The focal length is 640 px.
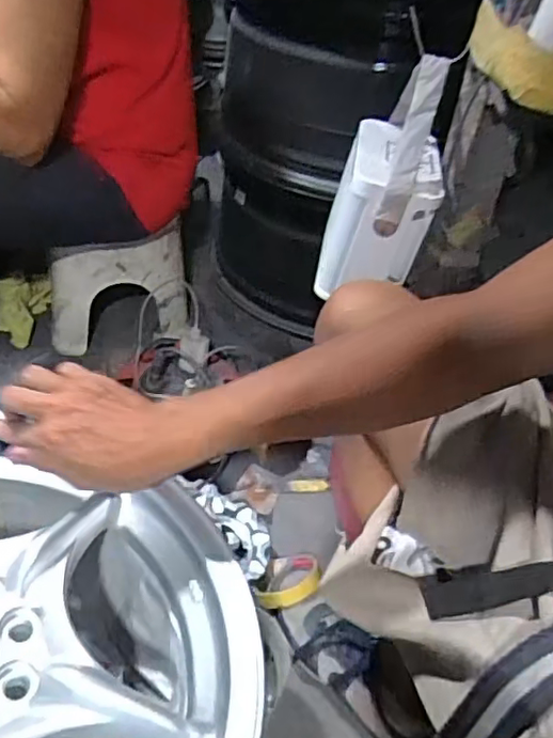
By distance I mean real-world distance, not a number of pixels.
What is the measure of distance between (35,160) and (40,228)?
90 millimetres

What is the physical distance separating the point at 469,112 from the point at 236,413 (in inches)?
17.12

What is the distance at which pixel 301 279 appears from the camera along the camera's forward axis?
109.3 cm

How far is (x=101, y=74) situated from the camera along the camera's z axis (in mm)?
752

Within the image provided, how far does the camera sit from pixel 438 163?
749mm

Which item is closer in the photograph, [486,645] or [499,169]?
[486,645]

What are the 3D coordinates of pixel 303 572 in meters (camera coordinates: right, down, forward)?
(0.030, 0.243, 0.781)

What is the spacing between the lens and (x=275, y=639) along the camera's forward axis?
0.68 metres

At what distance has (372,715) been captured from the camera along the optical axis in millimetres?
659

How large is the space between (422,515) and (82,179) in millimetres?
562

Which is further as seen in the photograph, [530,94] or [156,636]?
[530,94]

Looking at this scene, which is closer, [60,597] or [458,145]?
[60,597]

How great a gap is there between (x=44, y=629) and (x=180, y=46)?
28.42 inches

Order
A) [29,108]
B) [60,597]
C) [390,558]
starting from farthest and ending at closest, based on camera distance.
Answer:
[29,108] > [390,558] > [60,597]

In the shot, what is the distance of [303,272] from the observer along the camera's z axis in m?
1.08

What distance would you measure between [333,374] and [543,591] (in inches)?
7.64

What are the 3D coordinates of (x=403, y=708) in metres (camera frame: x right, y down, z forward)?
(0.117, 0.320, 0.632)

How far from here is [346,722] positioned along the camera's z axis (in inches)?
27.87

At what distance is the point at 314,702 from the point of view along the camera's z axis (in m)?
0.72

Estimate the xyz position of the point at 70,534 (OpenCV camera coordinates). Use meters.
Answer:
(-0.158, 0.126, 0.482)

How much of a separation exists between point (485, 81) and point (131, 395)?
45.7cm

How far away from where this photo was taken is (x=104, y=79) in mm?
759

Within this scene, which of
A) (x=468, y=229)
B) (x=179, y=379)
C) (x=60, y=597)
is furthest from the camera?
(x=179, y=379)
